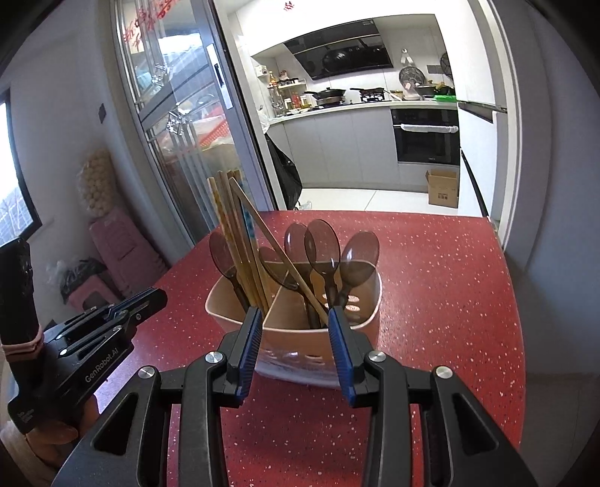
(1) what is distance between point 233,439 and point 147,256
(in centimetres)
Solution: roughly 147.3 centimetres
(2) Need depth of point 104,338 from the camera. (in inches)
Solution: roughly 4.0 inches
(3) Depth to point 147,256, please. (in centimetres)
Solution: roughly 133.1 centimetres
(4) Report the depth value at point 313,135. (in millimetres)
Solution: roughly 1919 millimetres
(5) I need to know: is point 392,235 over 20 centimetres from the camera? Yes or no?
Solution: yes
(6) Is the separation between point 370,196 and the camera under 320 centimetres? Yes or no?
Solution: yes
